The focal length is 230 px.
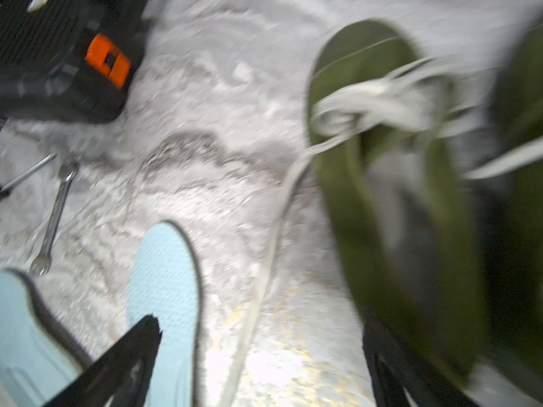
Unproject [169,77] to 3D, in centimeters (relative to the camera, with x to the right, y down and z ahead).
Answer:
(-14.8, -17.0, 31.9)

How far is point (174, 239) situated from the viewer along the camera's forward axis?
0.246m

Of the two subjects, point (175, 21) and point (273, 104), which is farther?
point (175, 21)

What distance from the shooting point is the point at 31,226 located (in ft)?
1.000

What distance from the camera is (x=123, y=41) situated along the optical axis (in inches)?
12.77

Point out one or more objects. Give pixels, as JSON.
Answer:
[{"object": "loose lace", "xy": [268, 264]}]

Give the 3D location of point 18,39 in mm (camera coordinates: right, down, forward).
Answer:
(-354, -214, 298)

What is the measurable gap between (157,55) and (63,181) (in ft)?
0.727

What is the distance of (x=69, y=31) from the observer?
0.898ft

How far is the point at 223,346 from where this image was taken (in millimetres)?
207

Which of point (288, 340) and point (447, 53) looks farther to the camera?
point (447, 53)

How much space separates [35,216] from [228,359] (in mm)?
332

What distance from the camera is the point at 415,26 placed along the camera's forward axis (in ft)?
0.793

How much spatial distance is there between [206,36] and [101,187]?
24.7 cm

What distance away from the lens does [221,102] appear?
0.928 ft

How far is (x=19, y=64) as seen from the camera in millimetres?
275

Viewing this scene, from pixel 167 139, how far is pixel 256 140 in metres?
0.122

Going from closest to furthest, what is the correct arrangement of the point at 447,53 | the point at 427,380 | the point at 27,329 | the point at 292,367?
the point at 427,380, the point at 292,367, the point at 447,53, the point at 27,329
